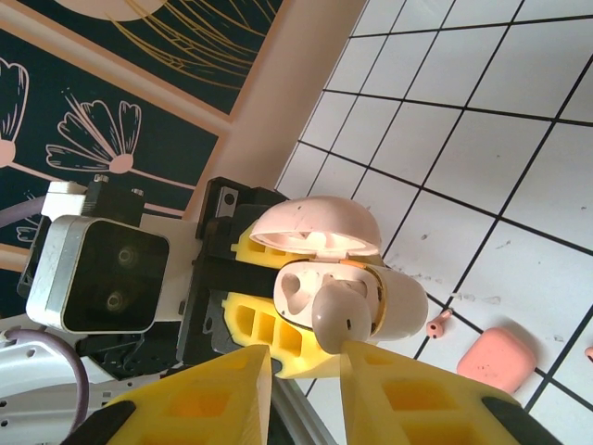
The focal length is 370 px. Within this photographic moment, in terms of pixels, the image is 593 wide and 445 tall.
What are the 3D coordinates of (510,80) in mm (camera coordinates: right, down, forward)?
(224, -152, 378)

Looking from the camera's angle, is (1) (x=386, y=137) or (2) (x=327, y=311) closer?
(2) (x=327, y=311)

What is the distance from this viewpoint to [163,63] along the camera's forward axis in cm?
60.0

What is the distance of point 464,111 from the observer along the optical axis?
410 millimetres

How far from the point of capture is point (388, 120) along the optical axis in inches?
19.81

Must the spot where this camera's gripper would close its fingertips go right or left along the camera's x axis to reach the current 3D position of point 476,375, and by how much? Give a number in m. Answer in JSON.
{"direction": "right", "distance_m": 0.148}

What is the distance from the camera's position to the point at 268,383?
8.7 centimetres

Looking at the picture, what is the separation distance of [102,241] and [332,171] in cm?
46.1

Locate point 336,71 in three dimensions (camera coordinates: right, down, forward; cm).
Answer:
(7.1, -27.1, 64.1)

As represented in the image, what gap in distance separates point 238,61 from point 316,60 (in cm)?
15.6

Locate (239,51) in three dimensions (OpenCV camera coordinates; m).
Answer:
(-0.101, -0.310, 0.645)

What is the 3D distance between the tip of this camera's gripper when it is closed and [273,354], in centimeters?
4.9

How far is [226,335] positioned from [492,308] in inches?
10.57

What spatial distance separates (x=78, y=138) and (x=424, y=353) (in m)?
0.59

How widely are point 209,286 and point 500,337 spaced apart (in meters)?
0.26

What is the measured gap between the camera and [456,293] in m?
0.36

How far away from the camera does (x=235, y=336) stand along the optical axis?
0.15m

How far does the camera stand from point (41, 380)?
29.8cm

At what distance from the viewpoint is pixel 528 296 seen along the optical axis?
306mm

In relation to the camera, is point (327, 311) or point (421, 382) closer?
point (421, 382)

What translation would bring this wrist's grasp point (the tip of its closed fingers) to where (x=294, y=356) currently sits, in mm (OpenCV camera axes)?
(-3, 13, 41)

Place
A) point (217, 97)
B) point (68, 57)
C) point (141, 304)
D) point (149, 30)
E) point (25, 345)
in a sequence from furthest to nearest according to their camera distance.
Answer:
point (217, 97), point (149, 30), point (68, 57), point (25, 345), point (141, 304)

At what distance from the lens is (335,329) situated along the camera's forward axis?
101 millimetres

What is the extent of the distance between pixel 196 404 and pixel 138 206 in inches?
4.40

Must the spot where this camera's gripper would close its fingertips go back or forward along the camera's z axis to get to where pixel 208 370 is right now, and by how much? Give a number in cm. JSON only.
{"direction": "back", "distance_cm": 1.9}

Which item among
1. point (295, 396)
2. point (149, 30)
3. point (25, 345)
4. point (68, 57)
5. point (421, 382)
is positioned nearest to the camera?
point (421, 382)

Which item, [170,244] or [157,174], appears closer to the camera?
[170,244]
